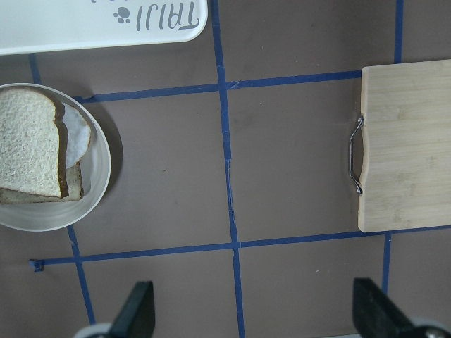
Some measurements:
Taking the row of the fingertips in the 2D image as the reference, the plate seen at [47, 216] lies above it.
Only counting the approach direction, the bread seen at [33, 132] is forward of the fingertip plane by 0.262 metres.
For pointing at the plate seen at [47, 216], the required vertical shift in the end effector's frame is down.
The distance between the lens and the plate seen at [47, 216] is 0.480 metres.
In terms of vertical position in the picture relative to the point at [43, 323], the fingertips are further up.
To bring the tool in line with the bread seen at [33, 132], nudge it left.
